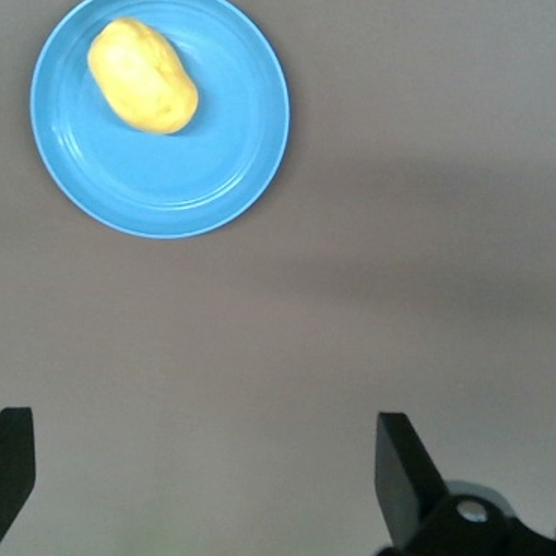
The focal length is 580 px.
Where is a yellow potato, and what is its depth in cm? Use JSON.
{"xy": [135, 66], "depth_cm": 41.1}
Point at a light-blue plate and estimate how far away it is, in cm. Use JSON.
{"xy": [187, 182], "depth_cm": 47.9}
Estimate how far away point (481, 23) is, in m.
0.453
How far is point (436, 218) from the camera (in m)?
0.500
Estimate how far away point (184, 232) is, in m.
0.483
